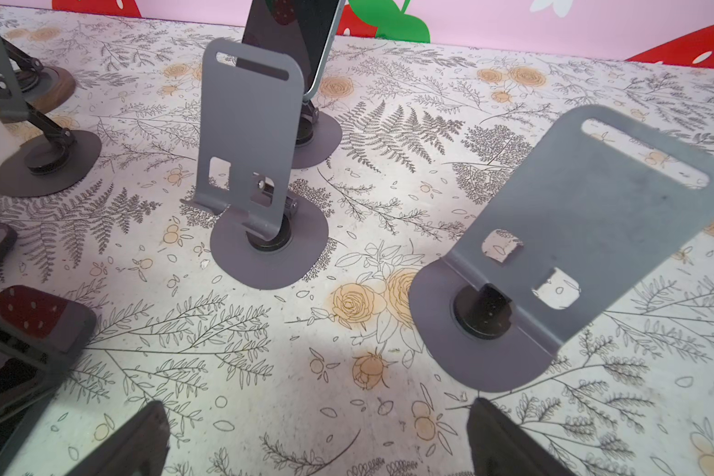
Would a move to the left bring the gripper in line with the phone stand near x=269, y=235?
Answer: Yes.
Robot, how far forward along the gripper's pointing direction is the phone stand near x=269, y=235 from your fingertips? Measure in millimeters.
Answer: 91 mm.
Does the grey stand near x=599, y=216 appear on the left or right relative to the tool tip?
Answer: Right.
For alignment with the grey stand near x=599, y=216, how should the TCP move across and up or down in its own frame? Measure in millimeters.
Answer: Right: 113 mm, then up: 41 mm.
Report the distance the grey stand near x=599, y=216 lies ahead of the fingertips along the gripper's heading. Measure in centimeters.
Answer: 5.0 cm.
